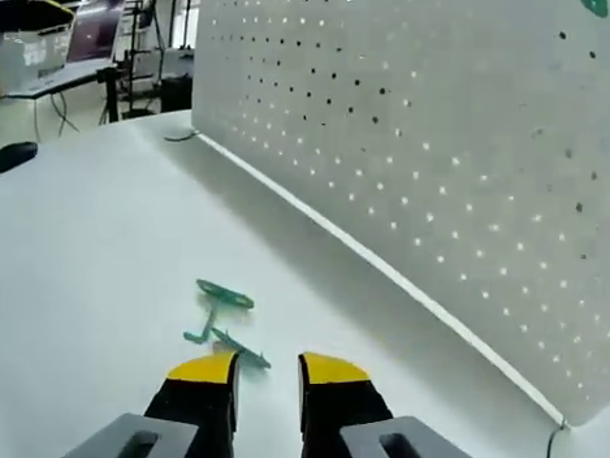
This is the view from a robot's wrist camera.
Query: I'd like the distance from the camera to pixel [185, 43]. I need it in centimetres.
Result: 422.2
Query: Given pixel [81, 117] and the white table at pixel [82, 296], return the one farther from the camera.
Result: pixel [81, 117]
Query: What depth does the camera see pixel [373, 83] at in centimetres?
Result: 20.3
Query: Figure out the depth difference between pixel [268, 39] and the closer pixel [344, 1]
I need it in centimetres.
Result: 7.4
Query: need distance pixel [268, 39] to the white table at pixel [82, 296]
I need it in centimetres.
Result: 31.6
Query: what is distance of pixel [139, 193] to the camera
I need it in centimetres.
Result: 27.6
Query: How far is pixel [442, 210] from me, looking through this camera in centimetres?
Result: 20.0
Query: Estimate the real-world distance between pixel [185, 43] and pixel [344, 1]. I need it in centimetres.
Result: 586.7
